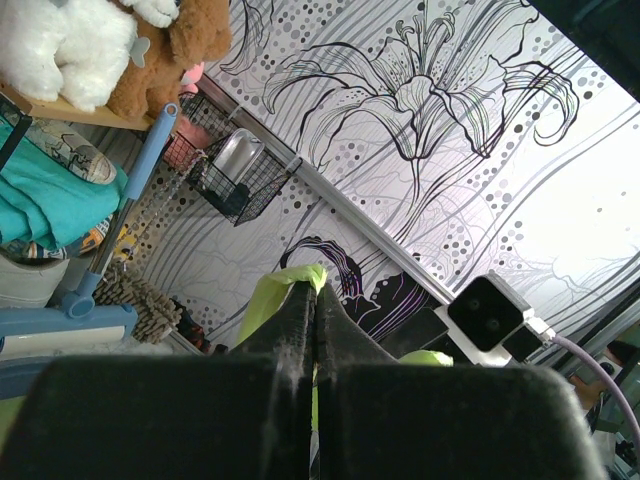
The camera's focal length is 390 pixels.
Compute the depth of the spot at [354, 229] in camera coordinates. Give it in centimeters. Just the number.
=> 83.2
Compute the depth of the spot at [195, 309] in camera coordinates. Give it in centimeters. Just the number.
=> 93.6
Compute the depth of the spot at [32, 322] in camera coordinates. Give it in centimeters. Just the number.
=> 56.0
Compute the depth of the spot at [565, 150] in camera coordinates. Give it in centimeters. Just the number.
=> 72.9
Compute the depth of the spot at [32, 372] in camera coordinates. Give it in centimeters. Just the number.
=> 26.9
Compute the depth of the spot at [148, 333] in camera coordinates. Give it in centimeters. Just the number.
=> 77.9
